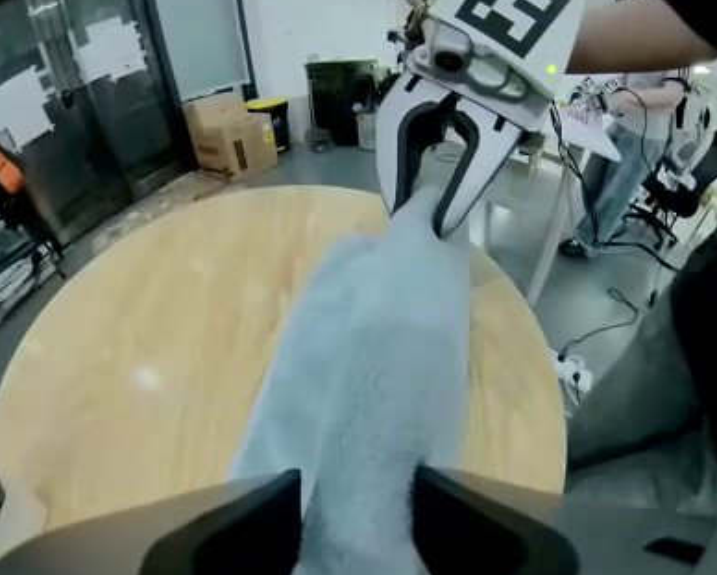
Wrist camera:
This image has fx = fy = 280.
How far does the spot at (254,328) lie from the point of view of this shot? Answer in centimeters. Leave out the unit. 22.0
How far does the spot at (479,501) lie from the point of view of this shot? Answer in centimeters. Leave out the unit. 5.6
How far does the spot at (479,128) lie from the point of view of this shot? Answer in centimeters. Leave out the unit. 18.4
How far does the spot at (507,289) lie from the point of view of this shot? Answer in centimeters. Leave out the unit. 25.2
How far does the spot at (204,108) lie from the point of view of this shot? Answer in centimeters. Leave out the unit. 204.9
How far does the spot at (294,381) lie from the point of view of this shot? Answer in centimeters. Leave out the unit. 17.5
